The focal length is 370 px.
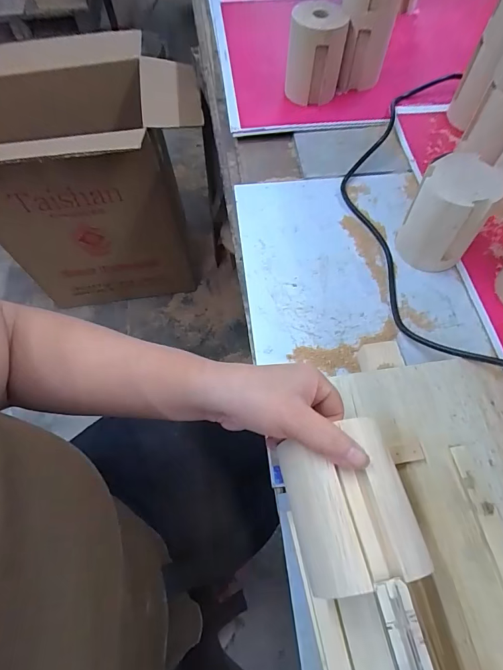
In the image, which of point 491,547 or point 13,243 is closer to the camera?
point 491,547

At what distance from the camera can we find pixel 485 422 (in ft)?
1.098

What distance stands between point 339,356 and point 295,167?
0.313 metres

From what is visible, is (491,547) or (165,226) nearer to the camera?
(491,547)

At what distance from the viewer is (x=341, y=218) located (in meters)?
0.504

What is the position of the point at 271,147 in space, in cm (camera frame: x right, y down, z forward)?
(3.1, -28.4, 59.3)

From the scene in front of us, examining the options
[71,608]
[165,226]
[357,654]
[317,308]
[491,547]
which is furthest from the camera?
[165,226]

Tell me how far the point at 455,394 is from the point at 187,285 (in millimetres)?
991

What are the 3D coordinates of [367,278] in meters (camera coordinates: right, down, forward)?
(0.141, -0.066, 0.459)

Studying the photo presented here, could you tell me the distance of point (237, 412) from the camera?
9.62 inches

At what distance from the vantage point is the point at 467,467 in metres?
0.310

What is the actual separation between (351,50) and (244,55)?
53.9cm

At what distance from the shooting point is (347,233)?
0.490 meters

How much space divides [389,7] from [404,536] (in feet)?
2.286

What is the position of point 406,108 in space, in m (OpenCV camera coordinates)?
(0.248, -0.360, 0.624)

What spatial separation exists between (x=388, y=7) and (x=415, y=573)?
28.15 inches

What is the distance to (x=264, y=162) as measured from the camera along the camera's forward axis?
581mm

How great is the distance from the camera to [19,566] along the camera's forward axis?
5.87 inches

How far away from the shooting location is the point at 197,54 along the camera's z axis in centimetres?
83.9

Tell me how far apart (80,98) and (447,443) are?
1071 mm

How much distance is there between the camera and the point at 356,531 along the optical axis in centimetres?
21.7

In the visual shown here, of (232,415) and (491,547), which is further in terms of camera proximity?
(491,547)

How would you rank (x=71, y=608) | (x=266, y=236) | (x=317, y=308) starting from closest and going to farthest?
(x=71, y=608) < (x=317, y=308) < (x=266, y=236)
